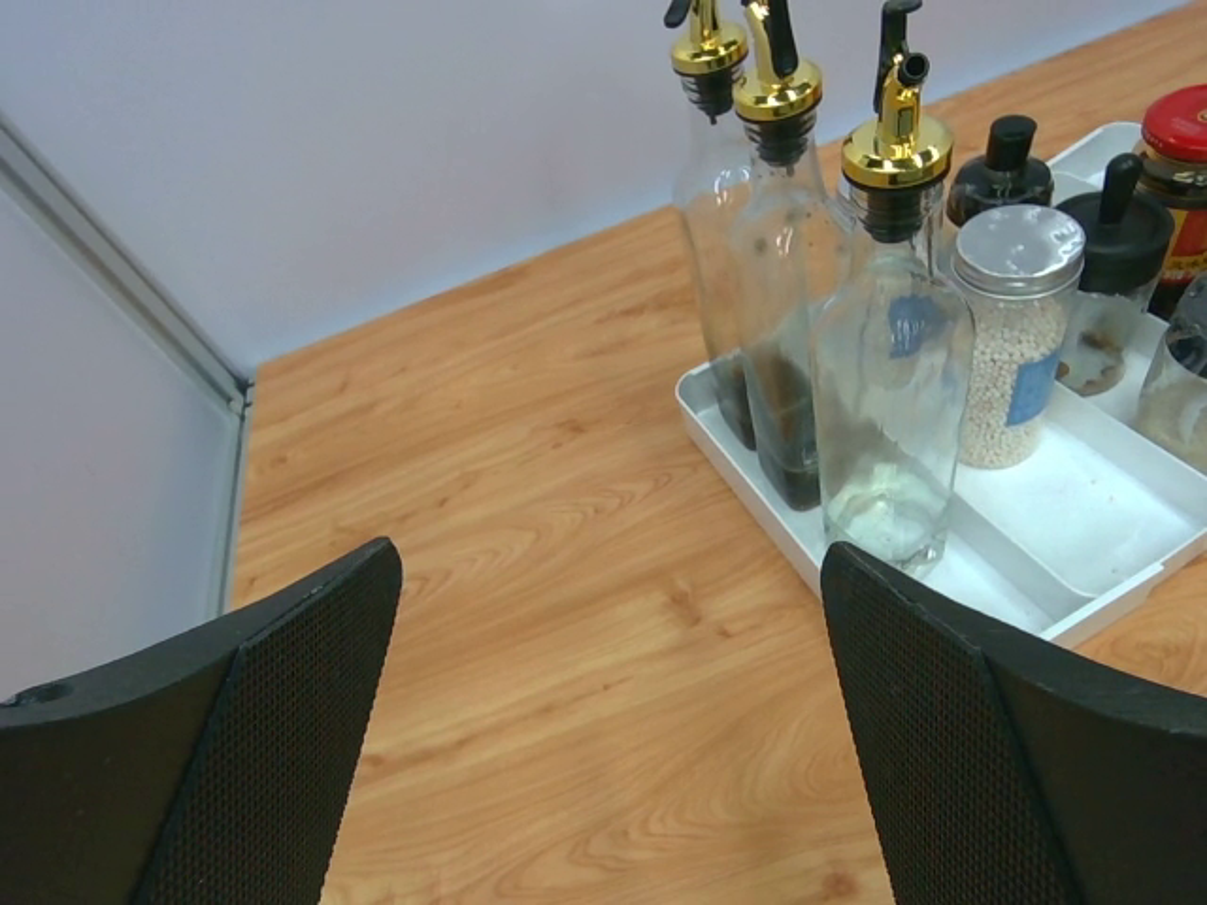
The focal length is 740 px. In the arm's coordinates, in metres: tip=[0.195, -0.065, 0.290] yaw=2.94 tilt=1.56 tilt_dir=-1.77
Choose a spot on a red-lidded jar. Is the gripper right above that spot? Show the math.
Red-lidded jar: at (1172, 146)
Going straight down, the gripper lands at: (766, 860)
Gap right in the picture ≈ 0.273 m
Gap up in the picture ≈ 0.304 m
Picture right, in the arm's axes = (cos(yaw), sin(yaw)) = (cos(2.94), sin(2.94)) = (-0.980, 0.200)
Picture up, in the arm's axes = (-sin(yaw), cos(yaw)) = (-0.200, -0.980)
Move = gap right * picture right + gap up * picture up = 0.273 * (-0.980, 0.200) + 0.304 * (-0.200, -0.980) = (-0.328, -0.243) m
Goal = tip + move = (0.195, -0.065) + (-0.328, -0.243) = (-0.133, -0.308) m
Distance to move = sqrt((-0.328)^2 + (-0.243)^2) = 0.408 m
Lined up (within 0.02 m)? 0.408 >= 0.02, so no
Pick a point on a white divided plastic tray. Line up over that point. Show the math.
White divided plastic tray: at (1062, 542)
Going straight down, the gripper lands at: (766, 860)
Gap right in the picture ≈ 0.185 m
Gap up in the picture ≈ 0.149 m
Picture right, in the arm's axes = (cos(yaw), sin(yaw)) = (cos(2.94), sin(2.94)) = (-0.980, 0.200)
Picture up, in the arm's axes = (-sin(yaw), cos(yaw)) = (-0.200, -0.980)
Move = gap right * picture right + gap up * picture up = 0.185 * (-0.980, 0.200) + 0.149 * (-0.200, -0.980) = (-0.211, -0.109) m
Goal = tip + move = (0.195, -0.065) + (-0.211, -0.109) = (-0.016, -0.174) m
Distance to move = sqrt((-0.211)^2 + (-0.109)^2) = 0.237 m
Already lined up (within 0.02 m)? 0.237 >= 0.02, so no
